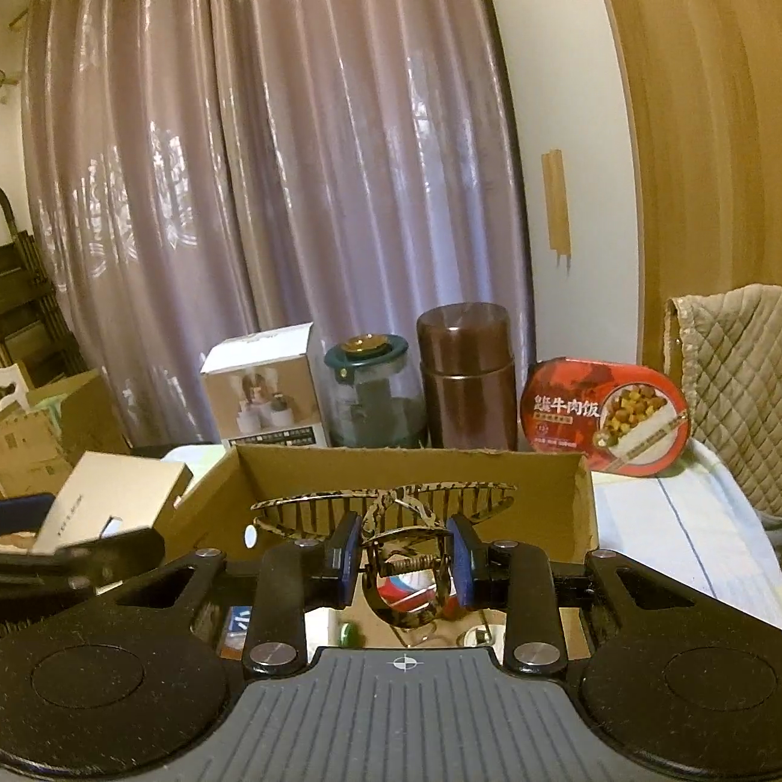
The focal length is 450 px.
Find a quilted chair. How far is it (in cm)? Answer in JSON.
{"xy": [779, 385], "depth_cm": 49.2}
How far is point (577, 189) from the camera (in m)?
0.70
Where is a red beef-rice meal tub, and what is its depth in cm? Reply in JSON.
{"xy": [604, 415], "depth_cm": 48.6}
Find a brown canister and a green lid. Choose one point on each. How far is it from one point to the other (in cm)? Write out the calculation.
Brown canister: at (466, 379), depth ≈ 49.6 cm
Green lid: at (387, 356), depth ≈ 50.8 cm
Offset across the image ≈ 9.2 cm
Depth offset = 50.8 − 49.6 = 1.2 cm
Straight-line distance = √(offset across the image² + depth offset²) = √(9.2² + 1.2²) = 9.3 cm
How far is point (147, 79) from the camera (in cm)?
103.0
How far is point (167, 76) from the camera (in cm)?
103.6
